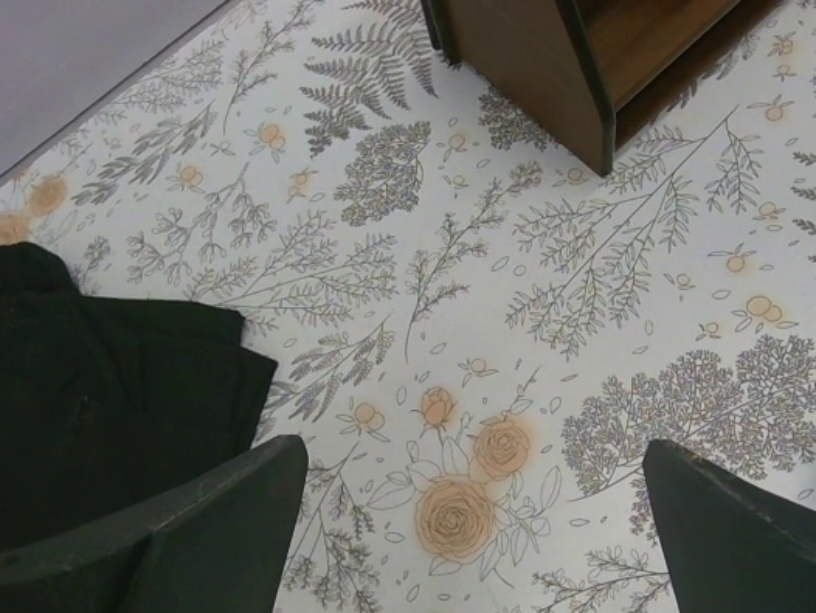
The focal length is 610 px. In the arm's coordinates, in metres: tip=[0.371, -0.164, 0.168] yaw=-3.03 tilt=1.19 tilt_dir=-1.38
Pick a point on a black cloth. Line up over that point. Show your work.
Black cloth: pixel (89, 390)
Going straight down, the gripper lands at: (531, 509)
Error right in the image: about -0.236 m
Error up in the image: about 0.062 m
Image right, in the arm's axes = (cos(yaw), sin(yaw)) = (cos(-3.03), sin(-3.03)) = (-0.994, -0.111)
Image up, in the arm's axes = (-sin(yaw), cos(yaw)) = (0.111, -0.994)
Move = error right * image right + error up * image up = -0.236 * (-0.994, -0.111) + 0.062 * (0.111, -0.994) = (0.241, -0.035) m
Target = tip + move = (0.371, -0.164) + (0.241, -0.035) = (0.612, -0.199) m
Distance to move = sqrt(0.241^2 + (-0.035)^2) = 0.244 m
Lined up before the move (within 0.02 m)? 0.244 >= 0.02, so no
